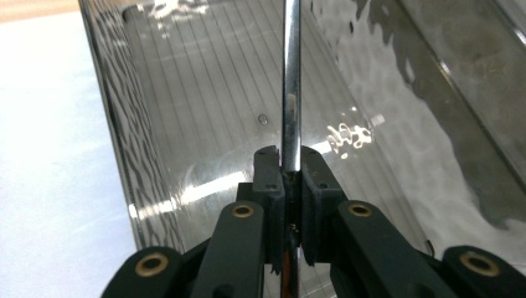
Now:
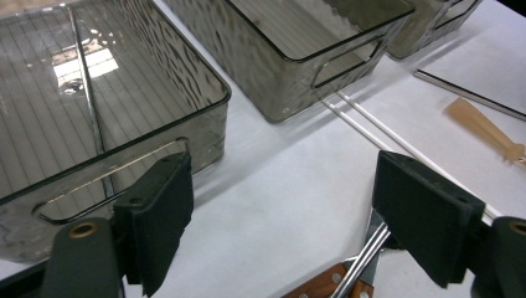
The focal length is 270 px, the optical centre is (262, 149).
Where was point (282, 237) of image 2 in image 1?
out of view
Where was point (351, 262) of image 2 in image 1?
out of view
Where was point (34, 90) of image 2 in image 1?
[215, 111]
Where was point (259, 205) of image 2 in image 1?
out of view
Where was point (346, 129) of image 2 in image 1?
out of view
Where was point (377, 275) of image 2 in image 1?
out of view
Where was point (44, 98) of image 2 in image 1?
[225, 126]
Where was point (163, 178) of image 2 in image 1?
on the gripper
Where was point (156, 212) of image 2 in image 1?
on the gripper
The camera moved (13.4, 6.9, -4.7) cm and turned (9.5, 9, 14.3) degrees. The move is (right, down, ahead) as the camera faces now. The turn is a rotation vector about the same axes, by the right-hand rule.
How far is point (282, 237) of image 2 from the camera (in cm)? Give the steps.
Match in image 1: out of view, so can't triangulate
Estimated depth ≈ 19.9 cm
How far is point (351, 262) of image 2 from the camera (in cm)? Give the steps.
Match in image 1: out of view, so can't triangulate
Estimated depth ≈ 18.9 cm
